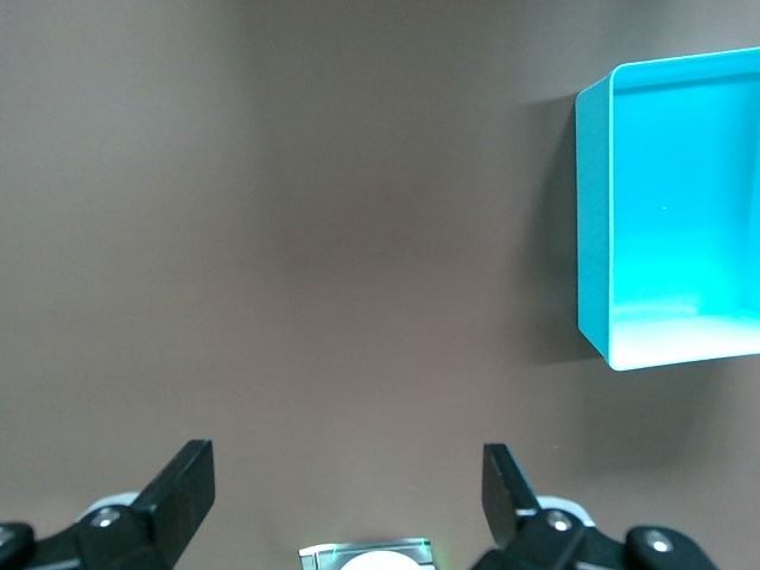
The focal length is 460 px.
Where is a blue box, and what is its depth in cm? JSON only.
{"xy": [666, 127], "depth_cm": 55.0}
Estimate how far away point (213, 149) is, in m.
0.539
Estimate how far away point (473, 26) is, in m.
0.516
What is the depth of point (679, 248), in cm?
58.9
